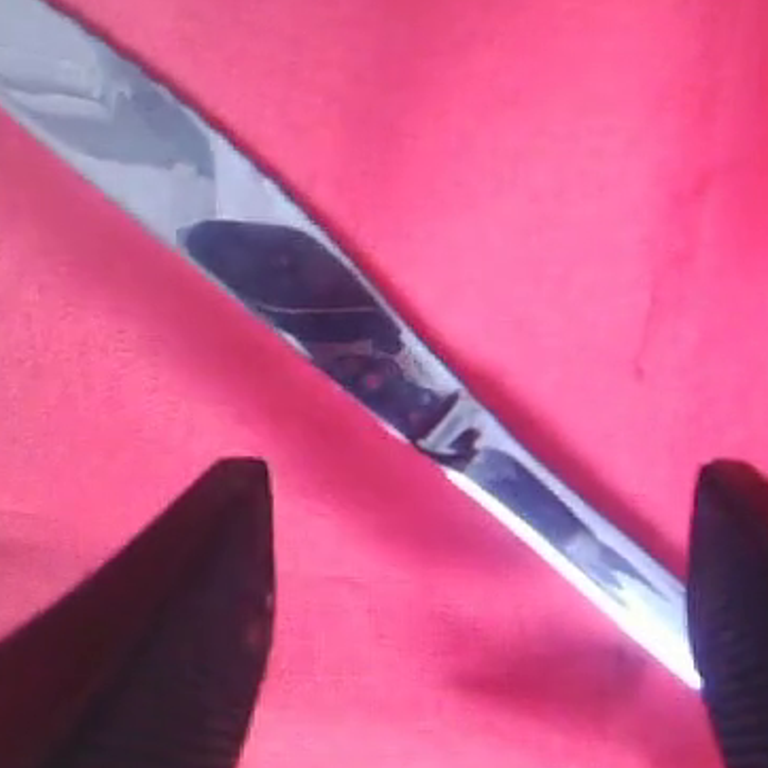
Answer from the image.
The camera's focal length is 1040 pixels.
### how do i move the hand so it points straight at the knife near (68, 85), left/right and up/down
(in cm) Use a full sentence.
To point right at the knife near (68, 85), I need to shift 5.7 centimeters to the left and 4.4 centimeters up.

### How far sideways must you move the gripper to be aligned with the red cloth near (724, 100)? (in cm) Use a full sentence.
Seen from the wrist camera, the red cloth is offset from the fingertips by 3.4 centimeters to the right.

### What vertical correction in the tool frame aligns the tool tip with the red cloth? (in cm) Use a full sentence.
In the eye-in-hand camera, the up/down gap between the gripper's aim and the red cloth is 4.1 centimeters up.

### How far does the TCP still need to travel forward to reach the level of the knife near (68, 85)? (in cm) Use a full sentence.
The axial distance from the jaws to the knife near (68, 85) is 4.3 centimeters.

### remaining end effector advance to the red cloth? (in cm) Use a full sentence.
The forward distance from the fingertips along the gripper's pointing direction to the red cloth is 4.5 centimeters.

